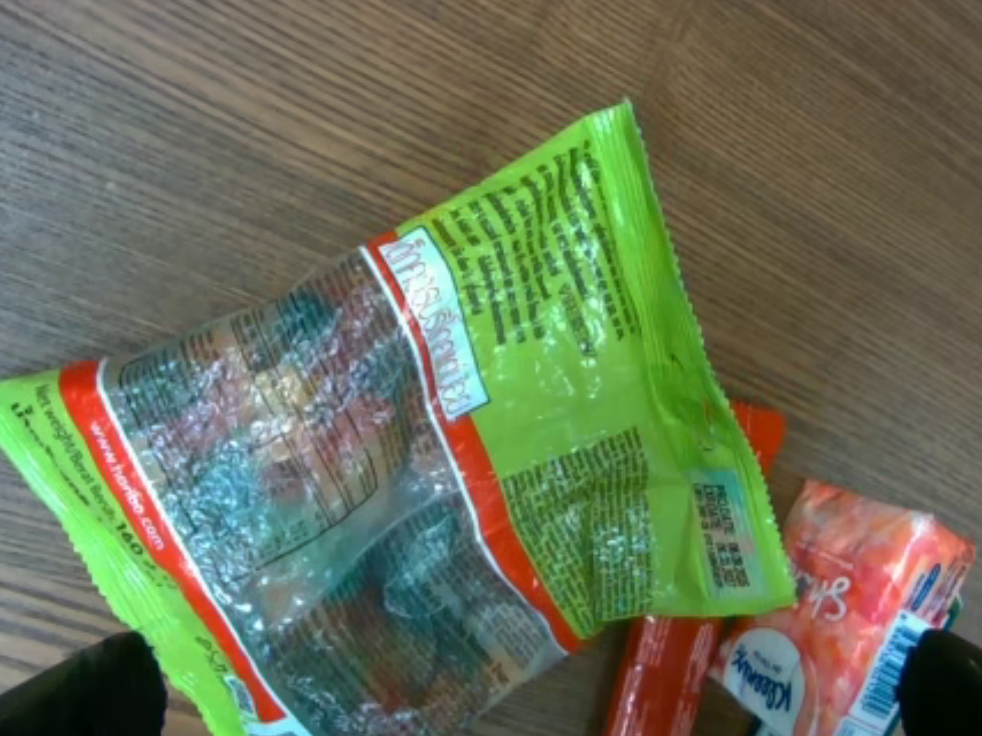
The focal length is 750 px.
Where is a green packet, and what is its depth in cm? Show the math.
Position in the image: (419, 472)
Opposite edges: (122, 620), (704, 359)
Apparent span = √((704 - 122)² + (620 - 359)²) = 638 px
True span ≈ 15.7 cm
Distance from the camera = focal length × true span / apparent span = 750 × 15.7 / 638 = 18.5 cm
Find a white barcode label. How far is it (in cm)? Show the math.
Position in the image: (872, 707)
Opposite edges: (868, 721), (917, 617)
Apparent span = √((917 - 868)² + (721 - 617)²) = 115 px
True span ≈ 3.1 cm
Distance from the camera = focal length × true span / apparent span = 750 × 3.1 / 115 = 20.2 cm
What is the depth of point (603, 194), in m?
0.18
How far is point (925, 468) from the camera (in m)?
0.26
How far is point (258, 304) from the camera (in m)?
0.19
